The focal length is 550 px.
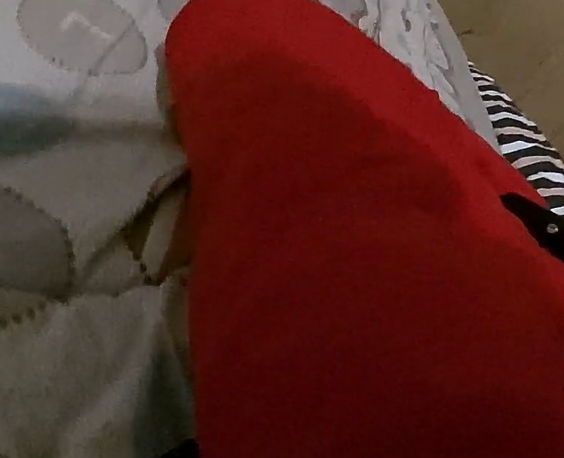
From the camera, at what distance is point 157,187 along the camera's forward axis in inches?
7.86

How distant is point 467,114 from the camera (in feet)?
1.67

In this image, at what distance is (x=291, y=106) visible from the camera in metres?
0.18

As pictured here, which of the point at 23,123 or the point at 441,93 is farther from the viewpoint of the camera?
the point at 441,93

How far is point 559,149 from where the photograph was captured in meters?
0.92

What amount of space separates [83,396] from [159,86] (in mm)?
148

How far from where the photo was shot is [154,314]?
172 mm

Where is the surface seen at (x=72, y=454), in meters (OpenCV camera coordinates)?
(-0.057, 0.056, 0.129)

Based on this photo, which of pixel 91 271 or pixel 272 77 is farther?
pixel 272 77

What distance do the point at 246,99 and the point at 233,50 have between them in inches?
1.25

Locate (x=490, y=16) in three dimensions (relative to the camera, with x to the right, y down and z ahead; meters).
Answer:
(0.458, -0.514, 1.161)

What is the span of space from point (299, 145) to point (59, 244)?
7.9 centimetres

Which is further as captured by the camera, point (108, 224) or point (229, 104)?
point (229, 104)

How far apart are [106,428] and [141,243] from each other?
0.07 m

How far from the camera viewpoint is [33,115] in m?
0.18

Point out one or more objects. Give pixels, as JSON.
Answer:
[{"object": "red garment", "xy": [385, 261]}]

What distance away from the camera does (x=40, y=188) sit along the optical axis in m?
0.16

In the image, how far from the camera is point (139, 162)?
19.9 centimetres
